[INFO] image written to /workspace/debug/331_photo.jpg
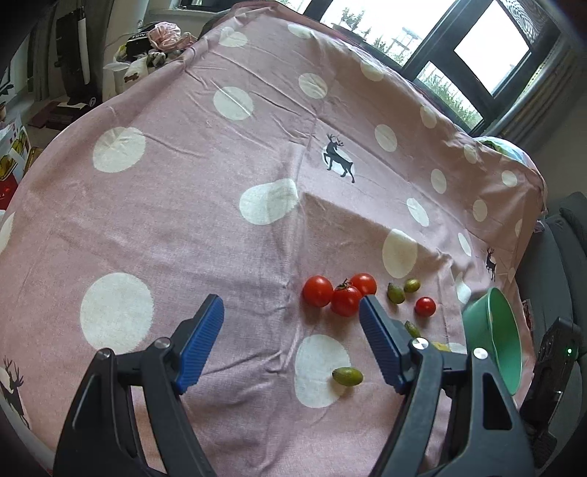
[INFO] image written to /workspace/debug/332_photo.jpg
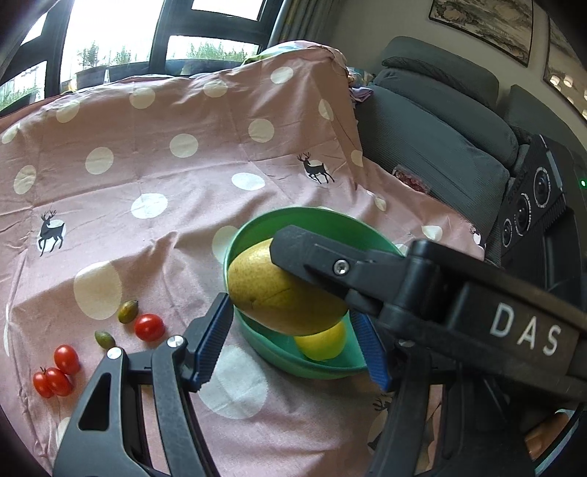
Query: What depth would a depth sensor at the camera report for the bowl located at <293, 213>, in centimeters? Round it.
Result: The bowl located at <293, 213> lies at roughly 26 cm from the camera.
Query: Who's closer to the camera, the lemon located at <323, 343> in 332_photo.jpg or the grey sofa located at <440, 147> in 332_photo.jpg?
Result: Of the grey sofa located at <440, 147> in 332_photo.jpg and the lemon located at <323, 343> in 332_photo.jpg, the one nearer the lens is the lemon.
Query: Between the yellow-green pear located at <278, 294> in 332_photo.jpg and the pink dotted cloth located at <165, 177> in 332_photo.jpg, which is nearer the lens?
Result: Depth-wise, of the pink dotted cloth located at <165, 177> in 332_photo.jpg and the yellow-green pear located at <278, 294> in 332_photo.jpg, the nearer is the yellow-green pear.
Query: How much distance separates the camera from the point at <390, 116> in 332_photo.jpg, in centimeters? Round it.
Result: The camera's distance to the point at <390, 116> in 332_photo.jpg comes out to 63 cm.
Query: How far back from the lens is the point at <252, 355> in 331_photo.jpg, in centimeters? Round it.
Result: The photo places the point at <252, 355> in 331_photo.jpg at a depth of 13 cm.
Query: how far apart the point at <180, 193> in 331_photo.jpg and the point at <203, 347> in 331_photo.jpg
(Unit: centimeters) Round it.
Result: Between the point at <180, 193> in 331_photo.jpg and the point at <203, 347> in 331_photo.jpg, the distance is 17 cm.
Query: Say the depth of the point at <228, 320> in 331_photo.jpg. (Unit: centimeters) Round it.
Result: The point at <228, 320> in 331_photo.jpg lies at roughly 15 cm from the camera.
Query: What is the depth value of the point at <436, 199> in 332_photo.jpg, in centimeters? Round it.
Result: The camera is separated from the point at <436, 199> in 332_photo.jpg by 52 cm.
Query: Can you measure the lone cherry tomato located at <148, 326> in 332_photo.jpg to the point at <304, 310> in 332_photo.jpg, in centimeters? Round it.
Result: The real-world distance between the lone cherry tomato located at <148, 326> in 332_photo.jpg and the point at <304, 310> in 332_photo.jpg is approximately 17 cm.
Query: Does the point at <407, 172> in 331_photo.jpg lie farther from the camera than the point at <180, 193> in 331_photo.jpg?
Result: Yes.
